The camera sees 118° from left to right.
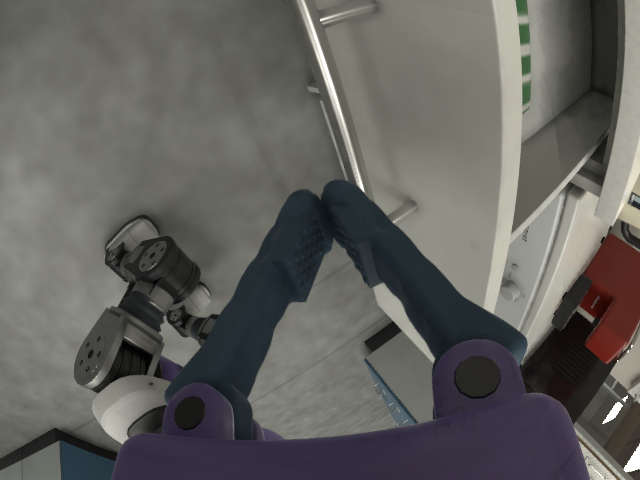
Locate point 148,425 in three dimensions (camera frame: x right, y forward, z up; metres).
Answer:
(-0.348, 0.486, -0.376)

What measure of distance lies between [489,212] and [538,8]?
11.99 inches

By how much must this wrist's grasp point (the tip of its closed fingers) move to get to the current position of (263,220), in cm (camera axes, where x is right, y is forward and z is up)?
(-20.6, 97.1, 5.8)

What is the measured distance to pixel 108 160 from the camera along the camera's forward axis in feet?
2.421

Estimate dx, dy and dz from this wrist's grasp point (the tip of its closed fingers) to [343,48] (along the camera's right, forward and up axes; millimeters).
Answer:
(12, 36, 109)

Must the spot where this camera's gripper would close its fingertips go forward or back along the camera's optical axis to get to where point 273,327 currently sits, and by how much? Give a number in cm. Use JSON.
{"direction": "back", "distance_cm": 3.5}

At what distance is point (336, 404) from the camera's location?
88.30 inches

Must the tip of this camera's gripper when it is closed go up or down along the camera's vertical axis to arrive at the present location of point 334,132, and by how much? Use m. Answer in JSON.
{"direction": "up", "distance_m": 0.043}

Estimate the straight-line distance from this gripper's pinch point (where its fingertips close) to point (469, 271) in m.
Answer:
0.118

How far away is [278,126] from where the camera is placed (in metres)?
0.953

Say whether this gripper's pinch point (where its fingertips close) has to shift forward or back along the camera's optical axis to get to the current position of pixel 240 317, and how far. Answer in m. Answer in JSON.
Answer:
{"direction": "back", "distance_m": 0.048}

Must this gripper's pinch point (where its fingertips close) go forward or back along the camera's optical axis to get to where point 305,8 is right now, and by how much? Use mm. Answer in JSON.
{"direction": "back", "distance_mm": 26}

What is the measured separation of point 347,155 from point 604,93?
1.873 ft

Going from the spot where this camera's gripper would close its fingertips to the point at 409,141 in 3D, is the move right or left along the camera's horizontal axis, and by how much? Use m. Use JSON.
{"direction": "right", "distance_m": 0.051}

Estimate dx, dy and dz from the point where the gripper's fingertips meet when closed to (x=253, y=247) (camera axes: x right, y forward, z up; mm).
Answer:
(-251, 1008, -41)

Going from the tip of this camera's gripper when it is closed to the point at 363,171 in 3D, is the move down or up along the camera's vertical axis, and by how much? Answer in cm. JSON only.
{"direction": "up", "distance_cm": 2.6}

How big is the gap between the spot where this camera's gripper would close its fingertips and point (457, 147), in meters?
0.074

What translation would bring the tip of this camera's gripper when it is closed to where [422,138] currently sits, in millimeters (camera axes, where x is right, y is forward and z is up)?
(55, 27, 45)

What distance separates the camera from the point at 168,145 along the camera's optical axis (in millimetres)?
813

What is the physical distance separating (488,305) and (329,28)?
0.220 m
